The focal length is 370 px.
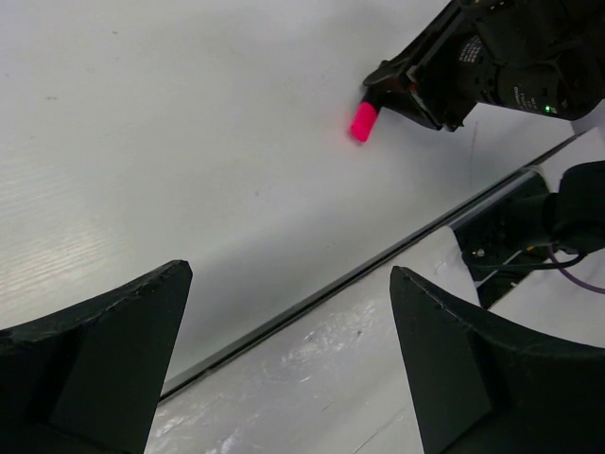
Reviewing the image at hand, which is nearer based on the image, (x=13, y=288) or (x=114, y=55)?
(x=13, y=288)

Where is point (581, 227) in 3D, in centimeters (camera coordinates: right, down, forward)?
(27.9, -0.3, 36.7)

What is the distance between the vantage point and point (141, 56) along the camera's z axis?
1.028 feet

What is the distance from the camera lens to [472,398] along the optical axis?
0.077m

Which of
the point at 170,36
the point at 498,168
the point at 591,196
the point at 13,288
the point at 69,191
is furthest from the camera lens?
the point at 498,168

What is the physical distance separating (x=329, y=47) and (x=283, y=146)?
0.130m

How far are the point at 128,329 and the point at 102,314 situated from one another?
1.2 cm

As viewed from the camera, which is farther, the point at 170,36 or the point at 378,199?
the point at 378,199

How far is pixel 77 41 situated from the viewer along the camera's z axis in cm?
29.3

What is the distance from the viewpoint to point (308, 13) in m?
0.393

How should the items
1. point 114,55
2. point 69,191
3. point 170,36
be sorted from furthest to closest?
point 170,36 > point 114,55 > point 69,191

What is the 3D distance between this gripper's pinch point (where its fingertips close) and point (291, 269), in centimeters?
20.4

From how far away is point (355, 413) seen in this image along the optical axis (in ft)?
1.201

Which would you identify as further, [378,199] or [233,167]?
[378,199]

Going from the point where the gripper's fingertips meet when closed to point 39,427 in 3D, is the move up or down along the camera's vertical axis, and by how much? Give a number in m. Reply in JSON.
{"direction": "down", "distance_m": 0.021}

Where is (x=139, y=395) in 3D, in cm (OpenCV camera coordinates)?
(-4.8, 4.9, 10.8)

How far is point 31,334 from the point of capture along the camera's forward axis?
0.075m

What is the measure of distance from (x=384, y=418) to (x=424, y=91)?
321 mm

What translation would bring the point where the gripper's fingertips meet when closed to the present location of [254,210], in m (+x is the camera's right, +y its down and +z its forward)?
(-0.038, -0.035, 0.194)

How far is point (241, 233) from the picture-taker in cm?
33.5

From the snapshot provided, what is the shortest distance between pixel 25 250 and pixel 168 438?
0.586 ft

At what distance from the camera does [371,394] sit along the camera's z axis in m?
0.376

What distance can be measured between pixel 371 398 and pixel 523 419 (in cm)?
34.5

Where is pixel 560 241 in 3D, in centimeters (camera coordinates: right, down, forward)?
(27.8, 1.2, 39.6)

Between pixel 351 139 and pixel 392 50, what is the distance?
0.136 metres

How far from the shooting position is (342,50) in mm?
407

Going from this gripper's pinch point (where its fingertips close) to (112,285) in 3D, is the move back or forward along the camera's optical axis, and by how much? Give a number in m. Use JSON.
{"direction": "forward", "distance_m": 0.136}
